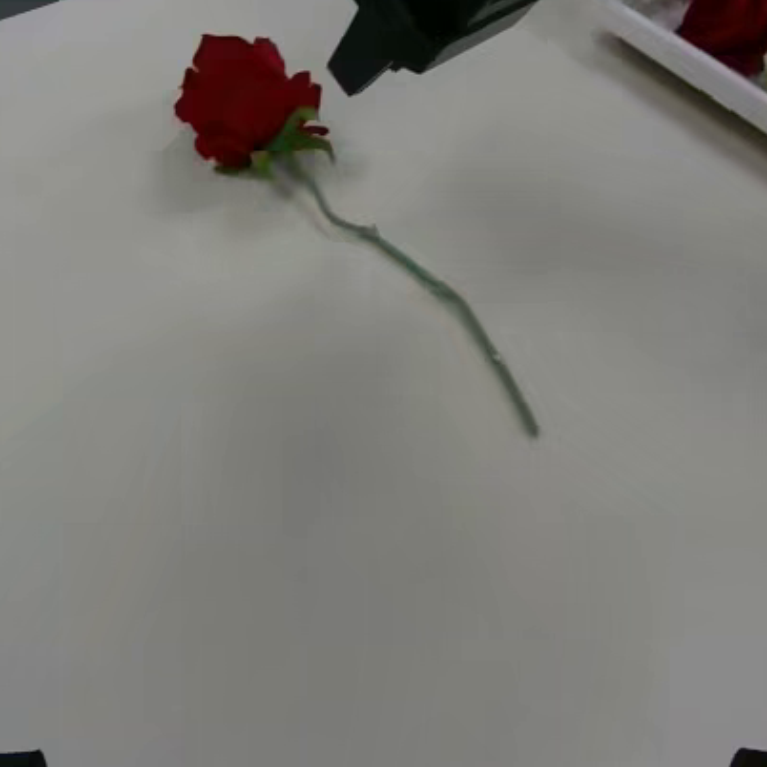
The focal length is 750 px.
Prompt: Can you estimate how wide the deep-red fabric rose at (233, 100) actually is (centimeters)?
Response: 7 cm

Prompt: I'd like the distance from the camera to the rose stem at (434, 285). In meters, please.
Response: 0.46 m

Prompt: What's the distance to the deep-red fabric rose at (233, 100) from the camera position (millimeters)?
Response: 440 mm

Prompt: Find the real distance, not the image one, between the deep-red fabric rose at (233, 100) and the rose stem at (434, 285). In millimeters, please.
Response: 161 mm

